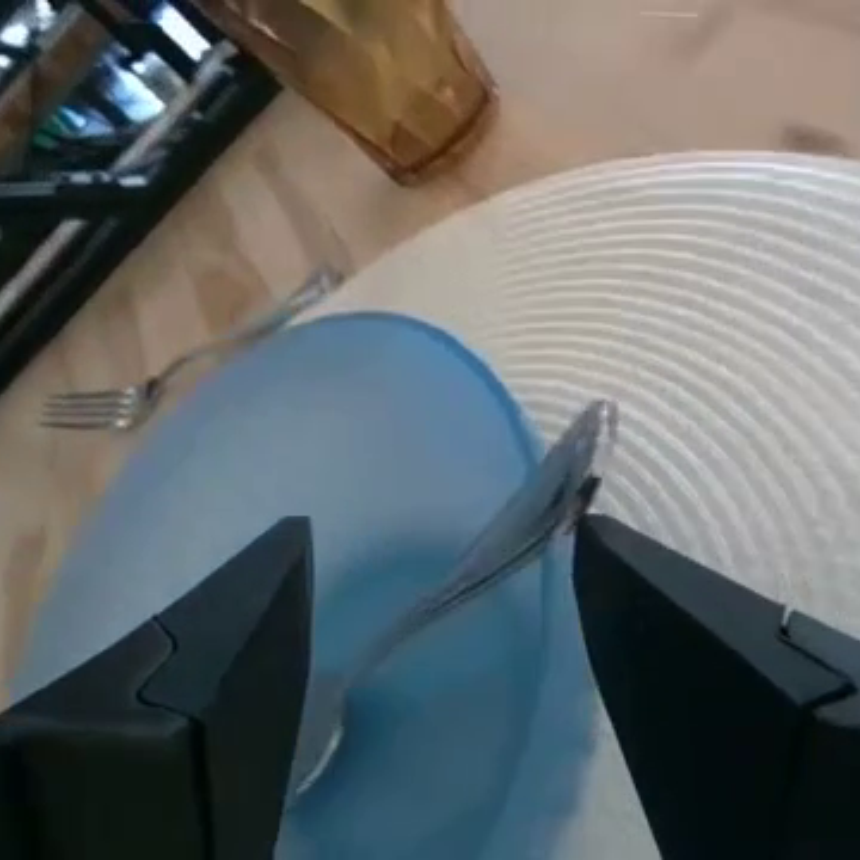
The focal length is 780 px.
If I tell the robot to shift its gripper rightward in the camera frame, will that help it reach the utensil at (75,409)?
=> no
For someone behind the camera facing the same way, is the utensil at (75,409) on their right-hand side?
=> no
